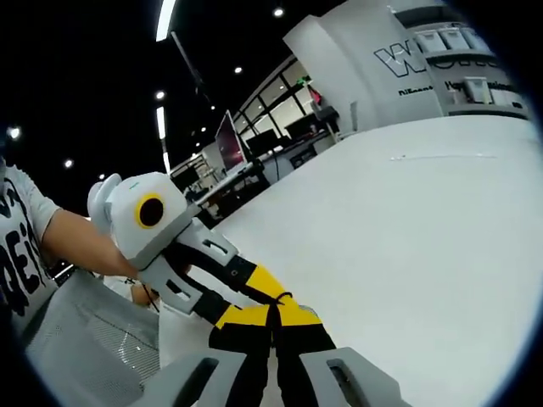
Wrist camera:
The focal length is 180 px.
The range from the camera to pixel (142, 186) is 10.7 cm.
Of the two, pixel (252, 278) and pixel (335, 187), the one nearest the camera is pixel (252, 278).
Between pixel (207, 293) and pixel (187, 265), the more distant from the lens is pixel (187, 265).
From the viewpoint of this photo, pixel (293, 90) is 270.4 cm away.
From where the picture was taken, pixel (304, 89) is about 256.0 cm away.
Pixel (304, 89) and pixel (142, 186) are 337.1 cm apart.
